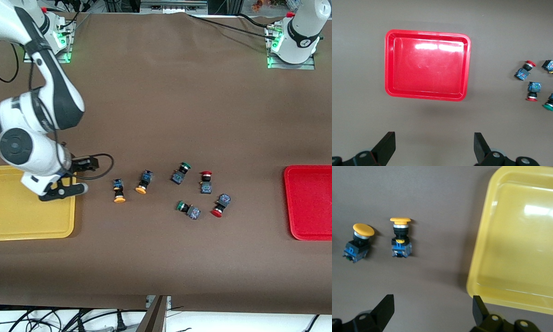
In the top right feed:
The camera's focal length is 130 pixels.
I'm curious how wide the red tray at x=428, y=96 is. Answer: I'd say 331 millimetres.
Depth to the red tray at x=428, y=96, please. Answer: Looks like 542 millimetres.
